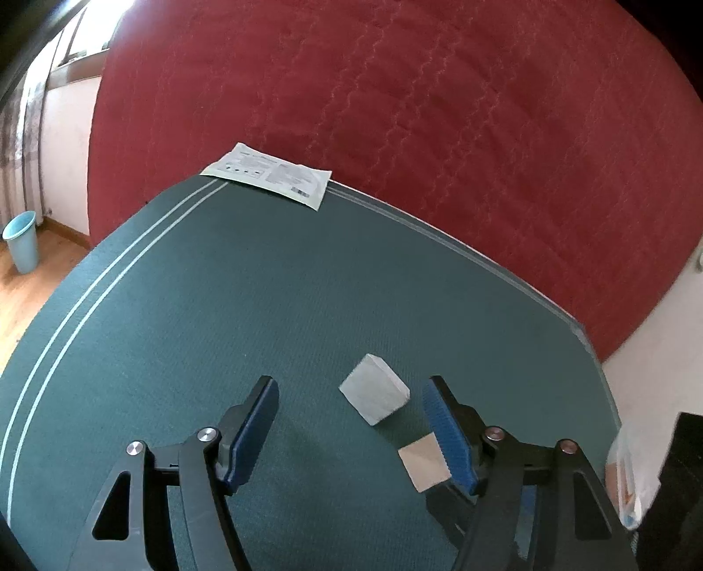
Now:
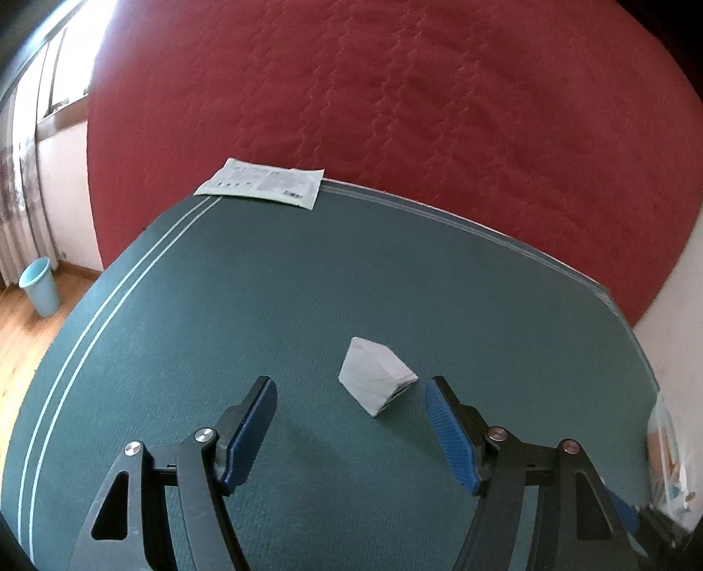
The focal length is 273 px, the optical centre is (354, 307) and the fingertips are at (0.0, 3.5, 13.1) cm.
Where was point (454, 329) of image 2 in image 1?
[444, 347]
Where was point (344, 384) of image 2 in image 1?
[344, 392]
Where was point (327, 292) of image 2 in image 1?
[329, 295]
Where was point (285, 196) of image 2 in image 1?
[292, 193]
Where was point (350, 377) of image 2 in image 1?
[353, 384]
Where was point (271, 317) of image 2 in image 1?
[273, 313]
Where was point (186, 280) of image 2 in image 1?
[186, 262]
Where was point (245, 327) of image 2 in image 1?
[246, 320]
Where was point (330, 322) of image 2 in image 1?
[331, 324]
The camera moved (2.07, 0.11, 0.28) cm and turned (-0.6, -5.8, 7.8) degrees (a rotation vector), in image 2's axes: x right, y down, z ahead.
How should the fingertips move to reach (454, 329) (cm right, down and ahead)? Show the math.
Match in image 1: (444, 347)
Lens distortion: small
With the camera's turn undone = (444, 347) rotated by (0.6, 5.8, -7.8) degrees = (480, 331)
Parallax in x = 480 - 454 = 26 px
Pixels from centre = 480 - 354 = 126 px
Depth = (focal length * move right - pixels from centre * move ahead) / parallax = (273 * 2.07 - 126 * 0.28) / 26 = (565.11 - 35.28) / 26 = 529.83 / 26 = 20.4 cm
Right of the camera ~ 7.9 cm
Down from the camera ~ 1.7 cm
Offset = (right, down, depth) - fingertips = (7.9, 1.7, 20.4) - (0.0, 3.5, 13.1) = (7.9, -1.8, 7.3) cm
Between the fingers? no
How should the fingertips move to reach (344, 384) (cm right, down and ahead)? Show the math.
Match in image 1: (344, 392)
Lens distortion: small
With the camera's turn undone = (344, 392) rotated by (0.6, 5.8, -7.8) degrees = (383, 388)
Parallax in x = 383 - 344 = 39 px
Pixels from centre = 383 - 354 = 29 px
Depth = (focal length * move right - pixels from centre * move ahead) / parallax = (273 * 2.07 - 29 * 0.28) / 39 = (565.11 - 8.12) / 39 = 556.99 / 39 = 14.3 cm
Right of the camera = (x - centre x) * depth / focal length = (344 - 354) * 14.3 / 273 = -0.5 cm
Down from the camera = (y - centre y) * depth / focal length = (384 - 307) * 14.3 / 273 = 4.0 cm
Offset = (right, down, depth) - fingertips = (-0.5, 4.0, 14.3) - (0.0, 3.5, 13.1) = (-0.5, 0.5, 1.2) cm
Between the fingers? maybe
